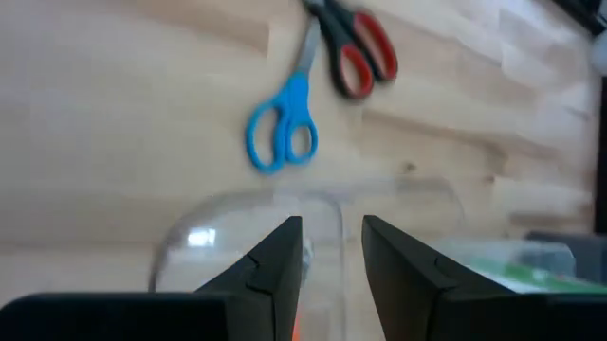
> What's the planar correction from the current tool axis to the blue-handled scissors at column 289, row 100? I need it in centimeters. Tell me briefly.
You'd move 2.4 centimeters left and 2.7 centimeters up.
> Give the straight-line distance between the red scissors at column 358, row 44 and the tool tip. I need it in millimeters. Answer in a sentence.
The red scissors at column 358, row 44 sits 211 millimeters from the gripper's fingertips.
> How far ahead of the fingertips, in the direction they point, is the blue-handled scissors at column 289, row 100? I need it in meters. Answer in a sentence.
Measured along the approach axis, the fingertips are short of the blue-handled scissors at column 289, row 100 by 0.148 meters.
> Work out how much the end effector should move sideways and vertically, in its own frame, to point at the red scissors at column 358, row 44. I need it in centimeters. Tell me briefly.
Move the gripper 3.5 centimeters right and 7.1 centimeters up.
